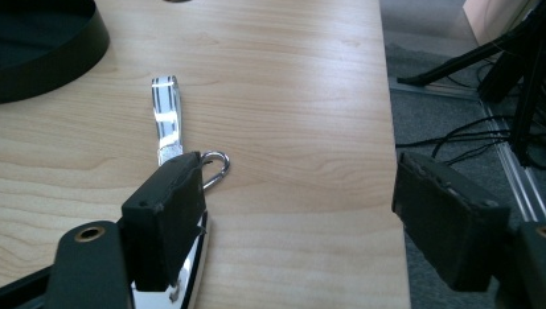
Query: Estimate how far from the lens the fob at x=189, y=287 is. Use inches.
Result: About 5.5 in from the camera.
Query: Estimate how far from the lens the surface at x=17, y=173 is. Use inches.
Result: About 7.6 in from the camera.
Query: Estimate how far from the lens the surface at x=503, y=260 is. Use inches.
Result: About 2.6 in from the camera.
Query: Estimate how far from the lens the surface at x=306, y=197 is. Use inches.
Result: About 7.3 in from the camera.
